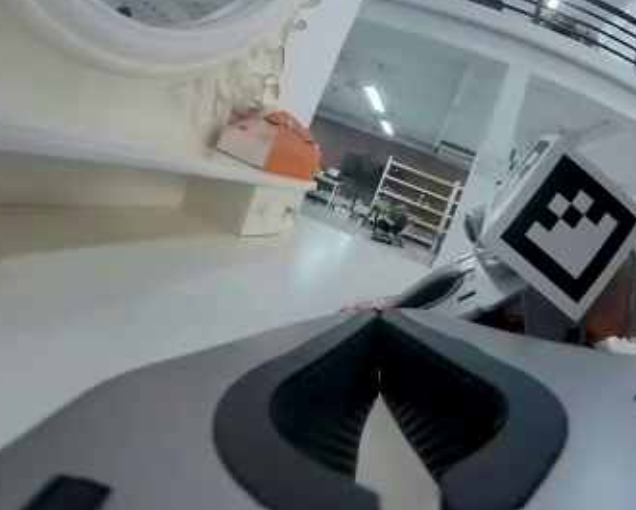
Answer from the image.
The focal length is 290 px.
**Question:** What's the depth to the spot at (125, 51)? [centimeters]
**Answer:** 20.9cm

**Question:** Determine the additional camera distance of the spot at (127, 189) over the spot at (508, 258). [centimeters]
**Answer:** 19.7cm

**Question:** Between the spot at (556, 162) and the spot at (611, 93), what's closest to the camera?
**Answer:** the spot at (556, 162)

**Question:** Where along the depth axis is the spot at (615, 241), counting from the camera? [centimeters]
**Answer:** 9.2cm

